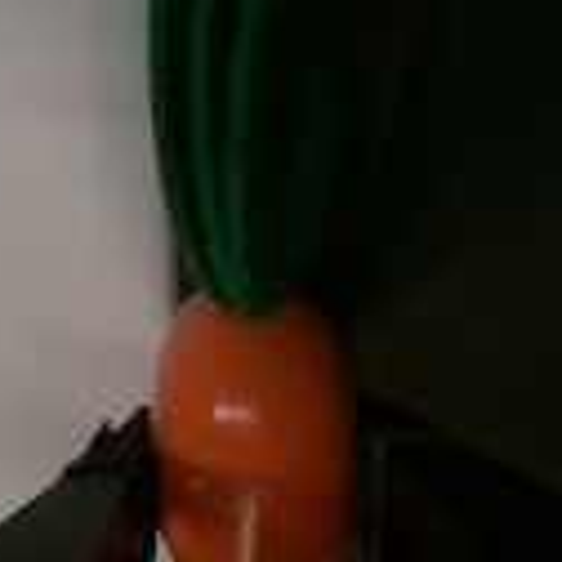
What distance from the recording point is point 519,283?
0.474 ft

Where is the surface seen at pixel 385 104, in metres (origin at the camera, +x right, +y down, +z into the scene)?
(0.019, -0.024, 0.133)

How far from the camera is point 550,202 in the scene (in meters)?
0.136

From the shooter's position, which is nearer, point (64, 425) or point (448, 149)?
point (448, 149)

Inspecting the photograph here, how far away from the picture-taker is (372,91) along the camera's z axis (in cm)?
13.2

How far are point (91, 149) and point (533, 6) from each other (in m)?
0.083

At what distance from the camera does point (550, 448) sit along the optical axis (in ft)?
0.527

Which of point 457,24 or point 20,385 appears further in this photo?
point 20,385

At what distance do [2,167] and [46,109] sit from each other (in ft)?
0.053

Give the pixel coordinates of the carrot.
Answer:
(252, 519)

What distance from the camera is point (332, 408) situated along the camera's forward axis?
121mm

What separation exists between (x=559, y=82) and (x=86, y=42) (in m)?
0.084

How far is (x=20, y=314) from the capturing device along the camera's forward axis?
16.0 centimetres

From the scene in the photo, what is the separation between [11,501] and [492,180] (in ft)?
0.468

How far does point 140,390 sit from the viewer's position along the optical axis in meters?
0.166

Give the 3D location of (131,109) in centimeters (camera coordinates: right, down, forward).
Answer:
(-2.9, -2.5, 13.5)

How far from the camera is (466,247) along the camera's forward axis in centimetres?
14.3
